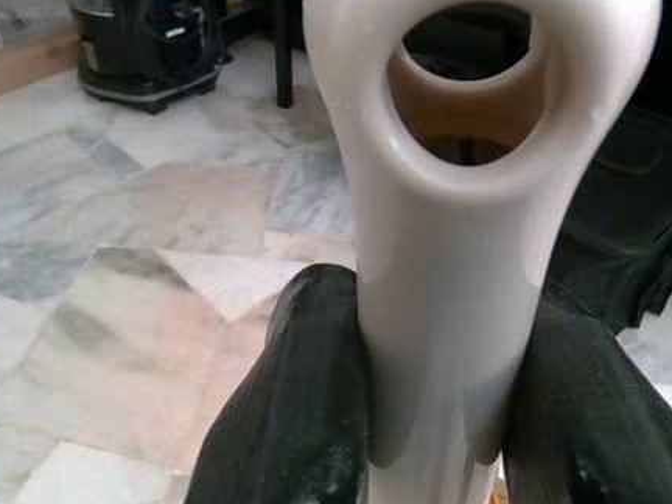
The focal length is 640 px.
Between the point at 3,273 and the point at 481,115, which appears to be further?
the point at 3,273

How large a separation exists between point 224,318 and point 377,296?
41.27 inches

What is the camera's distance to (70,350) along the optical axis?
1032 mm

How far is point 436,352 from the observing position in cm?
7.0

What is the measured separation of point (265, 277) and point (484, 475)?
3.582ft

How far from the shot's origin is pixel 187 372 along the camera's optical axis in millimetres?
1005

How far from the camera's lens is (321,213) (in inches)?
52.14

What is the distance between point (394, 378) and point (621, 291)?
1034 mm

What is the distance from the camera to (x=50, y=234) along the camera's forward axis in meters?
1.25

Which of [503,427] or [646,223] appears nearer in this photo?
[503,427]

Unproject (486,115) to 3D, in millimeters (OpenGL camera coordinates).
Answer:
(16, 14, -65)

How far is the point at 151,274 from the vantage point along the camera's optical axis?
116.9 centimetres

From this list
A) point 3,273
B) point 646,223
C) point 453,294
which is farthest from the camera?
point 3,273

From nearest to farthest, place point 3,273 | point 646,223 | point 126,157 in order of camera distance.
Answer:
point 646,223, point 3,273, point 126,157

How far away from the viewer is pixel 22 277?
115.2 centimetres

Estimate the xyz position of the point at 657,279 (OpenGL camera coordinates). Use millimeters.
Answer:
(550, -47, -1030)

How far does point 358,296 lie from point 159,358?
39.49 inches

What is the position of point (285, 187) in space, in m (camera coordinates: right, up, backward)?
(-0.105, 0.141, -1.390)

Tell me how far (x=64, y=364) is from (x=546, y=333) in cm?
104.7

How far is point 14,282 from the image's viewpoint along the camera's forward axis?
3.756ft

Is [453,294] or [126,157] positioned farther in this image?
[126,157]

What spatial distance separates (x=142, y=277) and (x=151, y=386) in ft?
0.81

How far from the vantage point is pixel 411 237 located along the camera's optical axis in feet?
0.21
